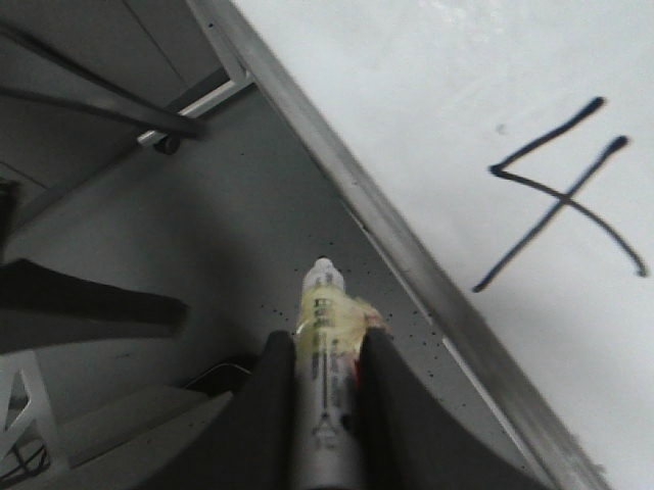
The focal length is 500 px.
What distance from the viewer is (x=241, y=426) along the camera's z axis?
7.6 cm

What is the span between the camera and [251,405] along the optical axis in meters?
0.08

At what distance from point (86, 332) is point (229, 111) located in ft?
4.12

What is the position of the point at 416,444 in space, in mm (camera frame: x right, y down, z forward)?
(12, 29, 71)

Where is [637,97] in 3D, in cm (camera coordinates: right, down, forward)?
(10.4, -4.7, 17.2)

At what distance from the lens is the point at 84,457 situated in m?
0.59

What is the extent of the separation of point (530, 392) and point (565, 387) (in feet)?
0.05

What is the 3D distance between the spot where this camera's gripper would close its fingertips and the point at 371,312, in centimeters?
1.8

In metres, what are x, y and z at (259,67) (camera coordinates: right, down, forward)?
(-0.042, -0.098, 0.295)

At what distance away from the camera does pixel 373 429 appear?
86 millimetres

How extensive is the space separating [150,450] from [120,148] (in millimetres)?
883

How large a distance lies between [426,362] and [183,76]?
855mm

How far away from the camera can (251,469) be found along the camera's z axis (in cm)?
6.5

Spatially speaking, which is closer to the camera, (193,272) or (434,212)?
(434,212)

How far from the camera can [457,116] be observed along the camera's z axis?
0.714ft

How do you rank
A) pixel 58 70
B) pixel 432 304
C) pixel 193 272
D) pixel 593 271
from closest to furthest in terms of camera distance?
pixel 58 70 → pixel 593 271 → pixel 432 304 → pixel 193 272

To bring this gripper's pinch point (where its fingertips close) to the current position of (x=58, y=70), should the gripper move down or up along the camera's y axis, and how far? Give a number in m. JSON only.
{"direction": "up", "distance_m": 0.082}

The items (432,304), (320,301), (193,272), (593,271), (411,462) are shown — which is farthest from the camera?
(193,272)

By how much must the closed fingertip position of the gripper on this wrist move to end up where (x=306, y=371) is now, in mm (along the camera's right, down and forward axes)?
(-6, -5, -19)

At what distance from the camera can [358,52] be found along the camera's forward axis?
0.812 feet

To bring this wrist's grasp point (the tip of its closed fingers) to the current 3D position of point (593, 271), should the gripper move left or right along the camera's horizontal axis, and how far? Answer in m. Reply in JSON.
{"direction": "right", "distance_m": 0.098}

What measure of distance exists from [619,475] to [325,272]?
0.522 ft

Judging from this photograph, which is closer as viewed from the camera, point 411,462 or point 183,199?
point 411,462

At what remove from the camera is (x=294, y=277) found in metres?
1.17

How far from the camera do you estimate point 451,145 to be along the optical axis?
0.22 meters

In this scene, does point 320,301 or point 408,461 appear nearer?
point 408,461

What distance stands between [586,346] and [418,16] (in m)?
0.15
